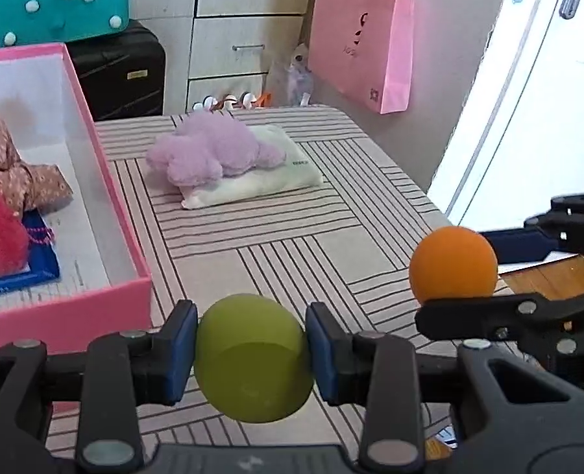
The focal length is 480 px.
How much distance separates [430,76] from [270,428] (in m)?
0.843

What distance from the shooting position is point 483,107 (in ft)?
2.922

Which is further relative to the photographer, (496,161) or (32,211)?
(496,161)

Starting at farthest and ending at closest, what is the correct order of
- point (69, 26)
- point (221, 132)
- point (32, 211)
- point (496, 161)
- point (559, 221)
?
point (496, 161) > point (69, 26) > point (221, 132) > point (32, 211) > point (559, 221)

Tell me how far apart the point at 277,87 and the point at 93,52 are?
606 mm

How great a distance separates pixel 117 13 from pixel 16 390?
0.982 metres

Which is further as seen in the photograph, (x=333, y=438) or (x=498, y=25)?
(x=498, y=25)

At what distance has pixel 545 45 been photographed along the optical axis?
2.700ft

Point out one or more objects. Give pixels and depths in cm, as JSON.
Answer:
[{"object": "white pouch", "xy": [265, 180], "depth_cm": 43.6}, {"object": "purple plush", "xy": [206, 154], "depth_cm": 39.2}, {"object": "floral cloth", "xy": [4, 164], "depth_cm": 30.9}, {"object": "green sponge", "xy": [255, 358], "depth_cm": 14.0}]

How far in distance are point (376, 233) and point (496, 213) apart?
847mm

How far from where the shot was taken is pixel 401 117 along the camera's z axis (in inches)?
40.92

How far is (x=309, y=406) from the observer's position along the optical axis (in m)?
0.300

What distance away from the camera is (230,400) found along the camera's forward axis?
0.144 meters

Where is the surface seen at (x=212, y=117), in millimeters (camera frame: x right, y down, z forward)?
(-71, -108, 426)

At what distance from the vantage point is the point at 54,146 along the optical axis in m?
0.419

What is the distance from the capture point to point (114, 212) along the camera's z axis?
0.253 metres

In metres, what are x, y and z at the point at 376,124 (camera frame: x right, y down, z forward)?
(0.205, -0.265, 1.126)

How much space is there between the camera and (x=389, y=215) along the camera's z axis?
0.466 m
